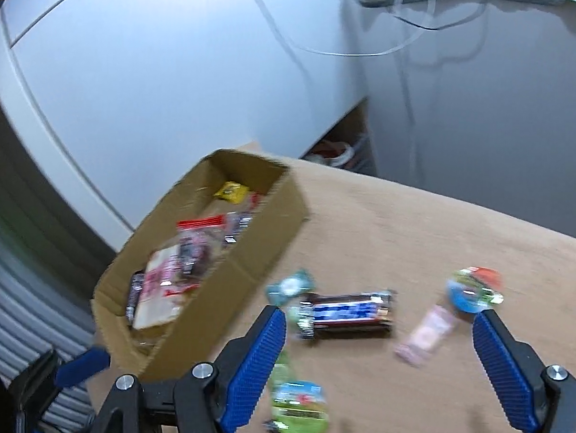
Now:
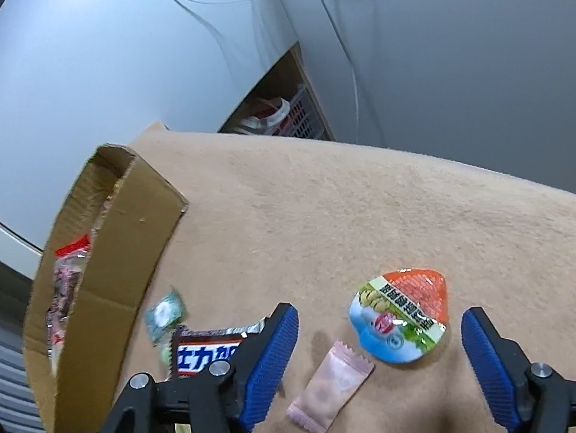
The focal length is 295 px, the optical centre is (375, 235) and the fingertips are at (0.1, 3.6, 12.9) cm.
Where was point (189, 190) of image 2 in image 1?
[311, 203]
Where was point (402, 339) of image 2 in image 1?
[478, 300]
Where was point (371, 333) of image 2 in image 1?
[461, 296]
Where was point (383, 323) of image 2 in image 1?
[469, 290]
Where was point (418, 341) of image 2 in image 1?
[487, 301]
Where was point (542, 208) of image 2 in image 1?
[553, 244]
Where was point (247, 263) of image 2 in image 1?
[371, 258]
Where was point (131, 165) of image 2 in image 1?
[288, 173]
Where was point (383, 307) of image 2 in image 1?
[468, 282]
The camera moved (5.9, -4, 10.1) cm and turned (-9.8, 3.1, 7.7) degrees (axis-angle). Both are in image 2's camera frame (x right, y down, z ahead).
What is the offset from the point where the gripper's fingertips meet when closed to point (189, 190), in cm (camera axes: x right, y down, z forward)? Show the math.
In image 1: (311, 203)
Lens distortion: too large to triangulate
Estimated depth ~ 20.7 cm
Right of the camera ~ -15.5 cm
Down from the camera ~ -3.7 cm
Offset = (right, down, depth) - fingertips = (-15.5, -3.7, 20.7) - (0.1, 3.6, 12.9) = (-15.6, -7.3, 7.8) cm
Between the fingers? no
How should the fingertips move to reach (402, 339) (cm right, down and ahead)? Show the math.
In image 1: (478, 300)
Lens distortion: small
Corrected for the turn = (478, 300) rotated by (9.8, -3.1, -7.7) degrees = (463, 235)
Parallax in y = 235 - 339 = -104 px
Pixels from centre = 235 - 235 = 0 px
Depth = (focal length * move down - pixels from centre * move ahead) / parallax = (295 * (-4) - 0 * 10.1) / (-104) = (-1180 - 0) / (-104) = -1180 / (-104) = 11.3 cm
Right of the camera ~ 1.1 cm
Down from the camera ~ 4.2 cm
Offset = (right, down, depth) - fingertips = (1.1, 4.2, 11.3) - (0.1, 3.6, 12.9) = (1.0, 0.6, -1.6) cm
Between the fingers? yes
